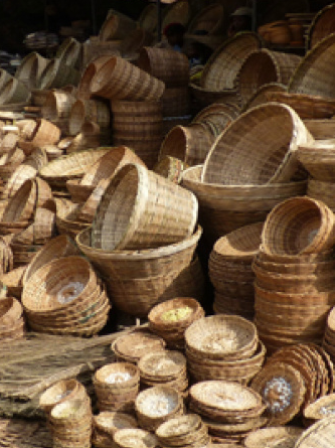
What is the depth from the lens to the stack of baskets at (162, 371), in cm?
275.8
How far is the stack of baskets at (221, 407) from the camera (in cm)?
250.0
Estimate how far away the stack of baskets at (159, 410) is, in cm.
262.3
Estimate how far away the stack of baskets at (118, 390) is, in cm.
270.8
